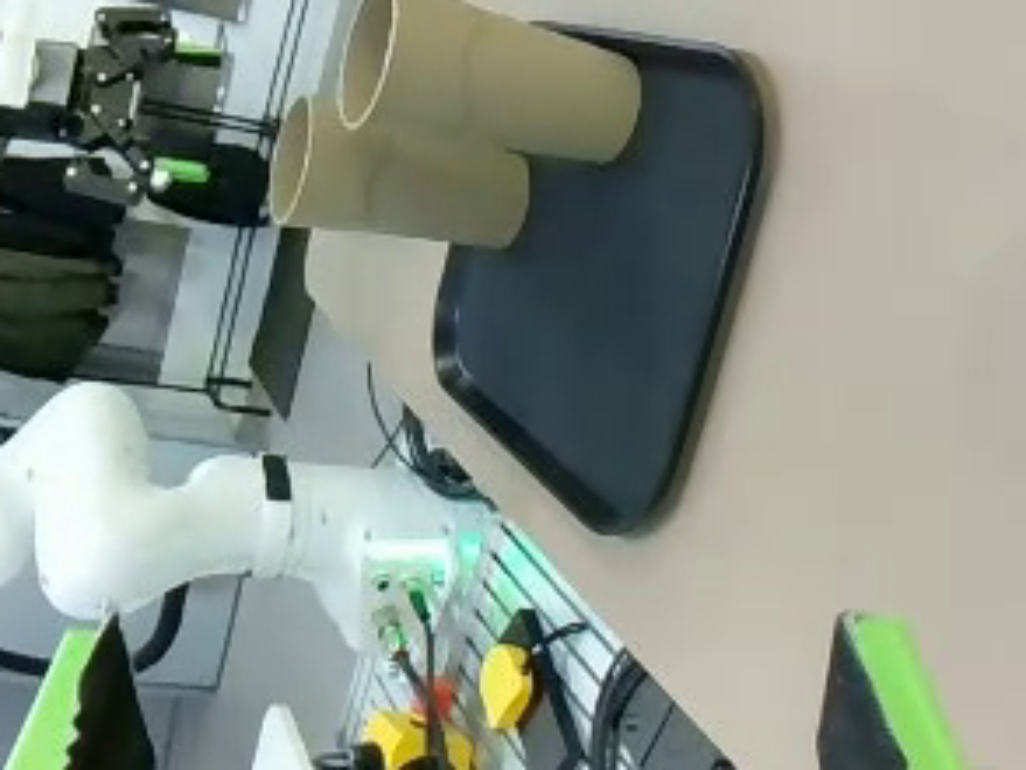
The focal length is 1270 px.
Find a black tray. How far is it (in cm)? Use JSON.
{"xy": [579, 334], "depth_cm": 74.6}
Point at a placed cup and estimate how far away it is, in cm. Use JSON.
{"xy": [439, 64], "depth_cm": 65.6}
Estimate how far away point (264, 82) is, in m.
4.487
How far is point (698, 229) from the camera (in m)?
0.642
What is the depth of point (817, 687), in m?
0.507
